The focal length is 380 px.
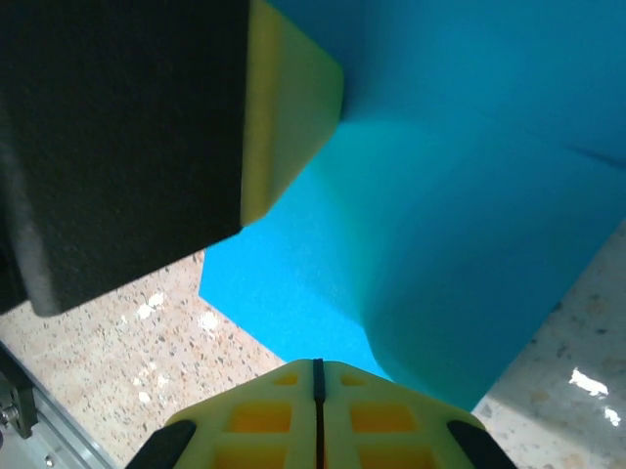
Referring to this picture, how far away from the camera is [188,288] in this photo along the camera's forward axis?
14.7 cm

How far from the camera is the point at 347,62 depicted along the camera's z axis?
87 mm

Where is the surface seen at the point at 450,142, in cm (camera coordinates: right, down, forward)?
(2.9, -2.0, 8.0)

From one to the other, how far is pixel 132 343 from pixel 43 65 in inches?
6.71

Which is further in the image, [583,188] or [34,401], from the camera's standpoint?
[34,401]

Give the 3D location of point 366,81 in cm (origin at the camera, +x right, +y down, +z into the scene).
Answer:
(1.2, -3.6, 8.6)

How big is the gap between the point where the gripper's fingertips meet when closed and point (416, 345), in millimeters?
27

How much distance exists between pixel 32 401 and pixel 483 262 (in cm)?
36.5

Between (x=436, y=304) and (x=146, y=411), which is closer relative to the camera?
(x=436, y=304)

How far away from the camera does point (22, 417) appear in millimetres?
305

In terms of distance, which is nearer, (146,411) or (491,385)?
(491,385)

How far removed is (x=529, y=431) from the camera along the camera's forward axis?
9.0 centimetres

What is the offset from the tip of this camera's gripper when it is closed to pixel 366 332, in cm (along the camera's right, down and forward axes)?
(1.3, -0.8, 1.4)

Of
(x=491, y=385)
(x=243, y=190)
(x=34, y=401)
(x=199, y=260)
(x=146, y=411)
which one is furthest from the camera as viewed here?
(x=34, y=401)

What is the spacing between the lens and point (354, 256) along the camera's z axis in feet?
0.333

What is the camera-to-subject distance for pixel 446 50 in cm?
7.6

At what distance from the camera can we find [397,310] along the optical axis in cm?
9.9

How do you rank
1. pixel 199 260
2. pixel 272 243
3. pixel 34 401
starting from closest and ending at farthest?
1. pixel 272 243
2. pixel 199 260
3. pixel 34 401

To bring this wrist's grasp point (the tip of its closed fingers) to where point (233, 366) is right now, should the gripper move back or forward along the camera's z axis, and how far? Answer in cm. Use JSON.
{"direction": "forward", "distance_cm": 5.2}

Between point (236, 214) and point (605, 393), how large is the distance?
8.3 cm

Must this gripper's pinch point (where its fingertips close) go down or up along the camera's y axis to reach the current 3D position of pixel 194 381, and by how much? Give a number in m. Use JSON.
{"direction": "down", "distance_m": 0.027}

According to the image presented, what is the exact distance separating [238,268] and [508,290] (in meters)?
0.081

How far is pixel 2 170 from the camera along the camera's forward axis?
4.4 cm

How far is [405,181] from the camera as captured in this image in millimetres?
88

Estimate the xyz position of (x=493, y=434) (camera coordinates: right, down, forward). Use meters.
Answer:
(0.045, 0.049, 0.095)
